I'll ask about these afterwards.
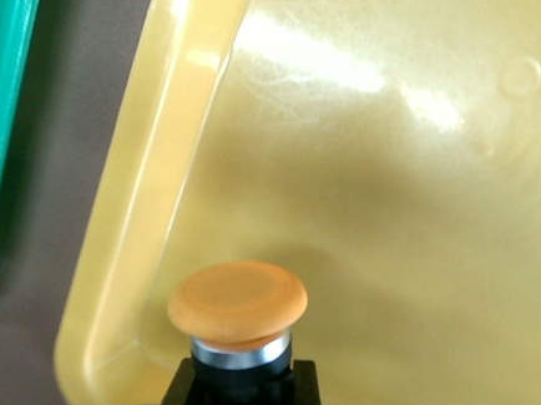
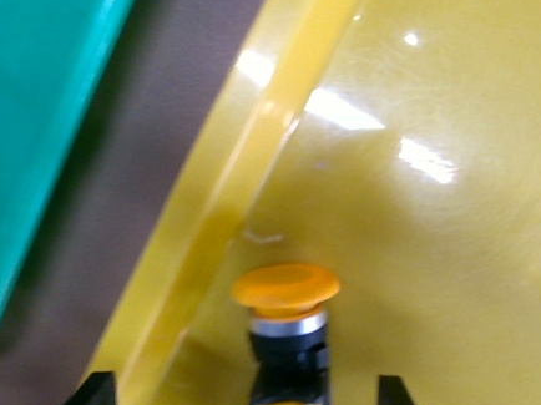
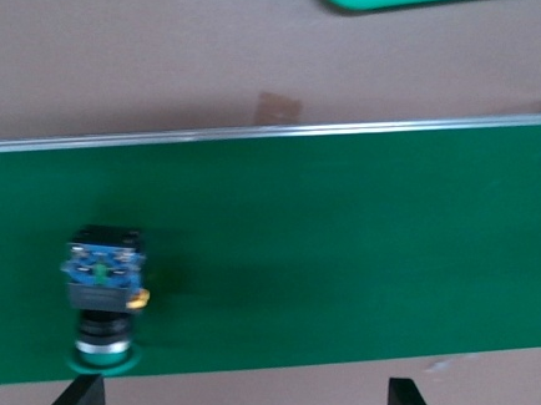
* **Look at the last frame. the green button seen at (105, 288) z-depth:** 9.7 in.
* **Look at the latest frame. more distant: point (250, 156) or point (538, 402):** Point (538, 402).
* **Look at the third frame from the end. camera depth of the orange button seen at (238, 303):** 5.4 in.
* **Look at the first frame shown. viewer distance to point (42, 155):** 8.3 in.
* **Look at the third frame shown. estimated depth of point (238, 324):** 11.5 in.
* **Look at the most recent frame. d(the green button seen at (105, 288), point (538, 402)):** 15.1 in.
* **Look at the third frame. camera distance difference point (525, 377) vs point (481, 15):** 3.7 in.
